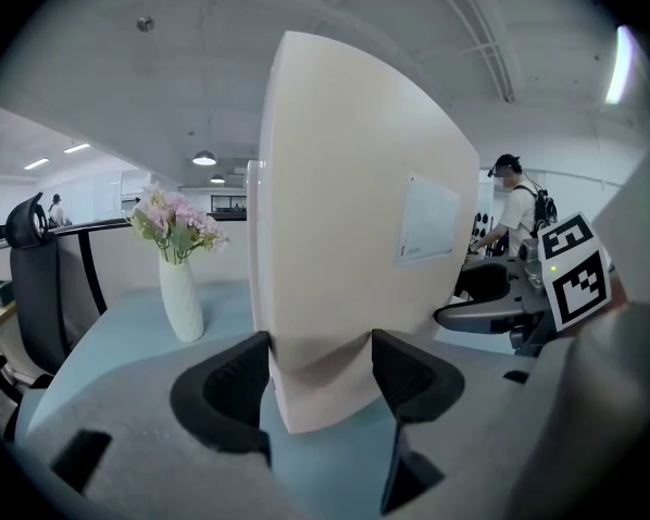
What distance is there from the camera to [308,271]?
67 millimetres

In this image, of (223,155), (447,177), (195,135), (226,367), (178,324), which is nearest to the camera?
(226,367)

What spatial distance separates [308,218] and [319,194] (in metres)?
0.01

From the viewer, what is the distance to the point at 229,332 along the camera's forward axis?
0.33 meters

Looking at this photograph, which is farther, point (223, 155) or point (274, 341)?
point (223, 155)

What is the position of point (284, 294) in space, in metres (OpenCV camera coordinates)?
(-0.017, 0.014, 0.066)

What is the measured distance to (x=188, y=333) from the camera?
0.860 ft

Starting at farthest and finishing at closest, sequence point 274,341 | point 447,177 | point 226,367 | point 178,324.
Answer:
point 178,324 → point 447,177 → point 274,341 → point 226,367

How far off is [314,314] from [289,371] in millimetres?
40

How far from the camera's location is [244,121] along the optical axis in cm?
309.3

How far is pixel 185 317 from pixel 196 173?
7.42m

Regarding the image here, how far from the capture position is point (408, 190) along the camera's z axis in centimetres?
7.9

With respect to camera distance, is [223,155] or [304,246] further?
[223,155]

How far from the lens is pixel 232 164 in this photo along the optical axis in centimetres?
497.2

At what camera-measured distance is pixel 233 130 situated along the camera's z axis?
10.890ft

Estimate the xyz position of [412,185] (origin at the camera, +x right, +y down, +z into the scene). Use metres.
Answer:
(0.049, -0.041, 0.080)

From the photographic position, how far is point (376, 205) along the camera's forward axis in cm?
7.2

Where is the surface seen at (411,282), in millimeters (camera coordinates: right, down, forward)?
(59, 16, 104)

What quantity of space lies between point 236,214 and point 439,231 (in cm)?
63.2

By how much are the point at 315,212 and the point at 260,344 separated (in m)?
0.07

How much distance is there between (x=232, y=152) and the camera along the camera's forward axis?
14.382 ft

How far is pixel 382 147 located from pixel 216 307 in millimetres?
519

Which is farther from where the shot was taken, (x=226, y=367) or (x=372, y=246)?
(x=372, y=246)
